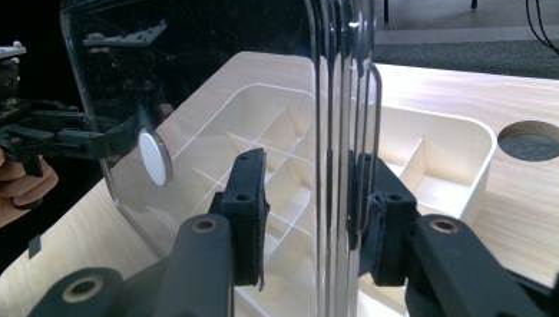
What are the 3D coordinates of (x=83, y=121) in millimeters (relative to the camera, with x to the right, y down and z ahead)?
(-195, -37, 307)

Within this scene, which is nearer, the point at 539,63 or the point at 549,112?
the point at 549,112

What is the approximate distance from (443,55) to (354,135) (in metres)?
1.528

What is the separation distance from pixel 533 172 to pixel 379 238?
266mm

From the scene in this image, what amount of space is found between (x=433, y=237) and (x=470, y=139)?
21.3 centimetres

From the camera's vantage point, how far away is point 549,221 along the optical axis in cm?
23.6

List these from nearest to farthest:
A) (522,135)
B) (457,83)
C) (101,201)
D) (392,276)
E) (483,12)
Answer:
(392,276)
(522,135)
(457,83)
(101,201)
(483,12)

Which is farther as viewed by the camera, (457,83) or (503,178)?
(457,83)

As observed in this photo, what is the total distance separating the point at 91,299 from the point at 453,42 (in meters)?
1.653

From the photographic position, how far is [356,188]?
0.265ft

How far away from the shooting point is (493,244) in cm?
24.1

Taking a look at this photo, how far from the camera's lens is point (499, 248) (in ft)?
0.778

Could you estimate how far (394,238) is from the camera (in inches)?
3.01

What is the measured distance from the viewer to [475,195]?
21.2 cm

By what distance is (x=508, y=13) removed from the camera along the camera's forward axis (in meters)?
1.351

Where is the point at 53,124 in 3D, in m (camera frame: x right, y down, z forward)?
(-0.226, -0.034, 0.308)

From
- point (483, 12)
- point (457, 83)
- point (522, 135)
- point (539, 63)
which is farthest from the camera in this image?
point (483, 12)

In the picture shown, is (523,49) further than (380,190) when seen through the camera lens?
Yes

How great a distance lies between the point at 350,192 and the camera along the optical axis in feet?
0.266

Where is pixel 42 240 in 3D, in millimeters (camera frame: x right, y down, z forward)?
(-396, 137, 515)

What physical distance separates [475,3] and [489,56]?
0.426m

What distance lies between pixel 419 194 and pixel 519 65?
3.988 ft

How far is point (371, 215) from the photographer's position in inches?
3.17
